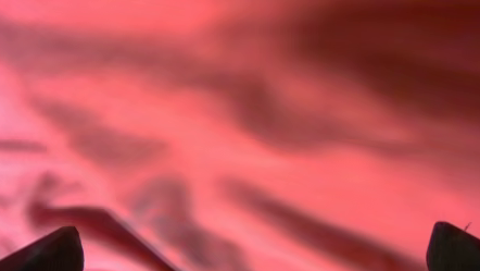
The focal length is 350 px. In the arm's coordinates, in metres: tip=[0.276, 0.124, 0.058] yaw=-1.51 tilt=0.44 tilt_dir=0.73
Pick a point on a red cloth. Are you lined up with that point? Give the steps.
Red cloth: at (247, 99)
Going straight down, the gripper lands at: (296, 187)
Gap right in the picture ≈ -0.024 m
Gap up in the picture ≈ 0.041 m
Picture right, in the arm's axes = (cos(yaw), sin(yaw)) = (cos(-1.51), sin(-1.51)) = (0.061, -0.998)
Picture up, in the arm's axes = (-sin(yaw), cos(yaw)) = (0.998, 0.061)
Move = gap right × picture right + gap up × picture up = -0.024 × (0.061, -0.998) + 0.041 × (0.998, 0.061) = (0.039, 0.026) m
New position = tip + move = (0.276, 0.124) + (0.039, 0.026) = (0.315, 0.150) m
Distance to move = √(0.039² + 0.026²) = 0.047 m
Lined up (within 0.02 m)? 0.047 ≥ 0.02, so no
